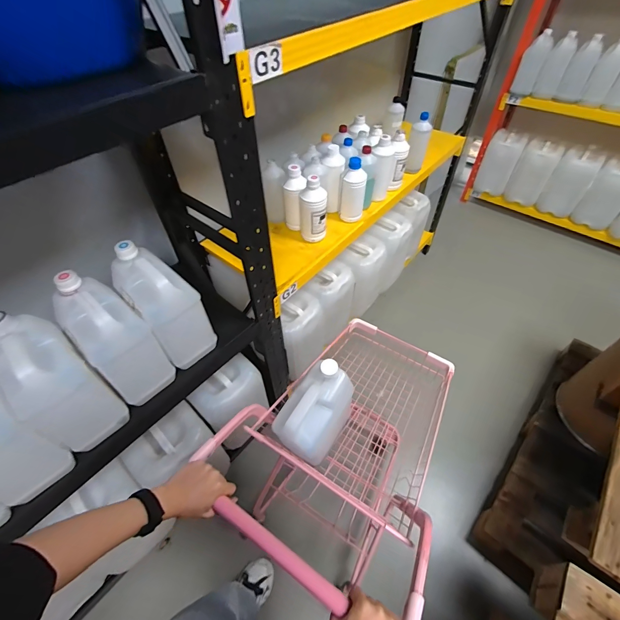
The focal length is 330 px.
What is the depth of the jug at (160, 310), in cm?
77.8
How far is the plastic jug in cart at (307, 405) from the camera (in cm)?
73.2
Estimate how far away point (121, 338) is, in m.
0.661
